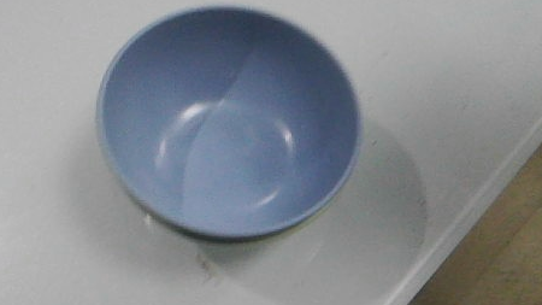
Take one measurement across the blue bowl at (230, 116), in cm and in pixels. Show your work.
Actual size ≈ 13.5 cm
Edge pixels: (101, 141), (356, 105)
Size in the image = sqrt((356 - 101)^2 + (141 - 105)^2) = 258 px
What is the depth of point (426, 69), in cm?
38.4
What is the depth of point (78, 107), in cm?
38.4
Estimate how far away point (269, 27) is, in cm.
32.6
